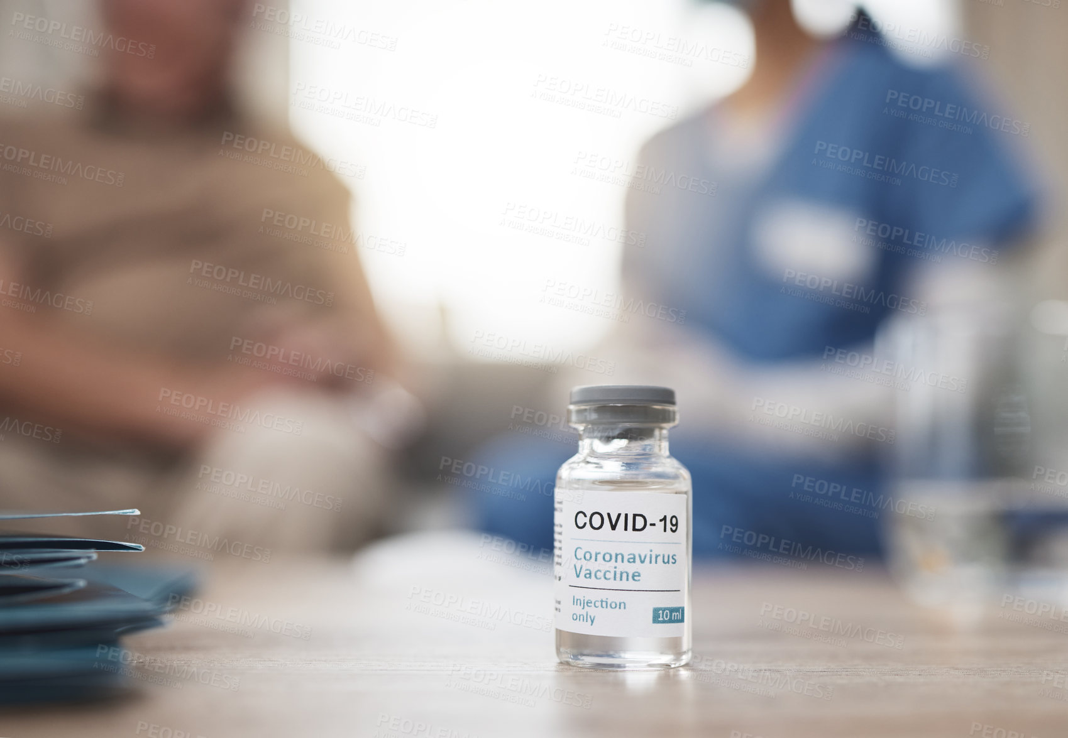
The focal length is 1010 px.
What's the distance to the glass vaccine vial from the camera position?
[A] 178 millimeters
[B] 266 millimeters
[A]
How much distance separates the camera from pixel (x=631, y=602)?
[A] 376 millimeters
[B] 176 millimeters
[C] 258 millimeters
[B]
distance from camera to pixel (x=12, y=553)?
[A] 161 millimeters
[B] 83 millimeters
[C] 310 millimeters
[A]
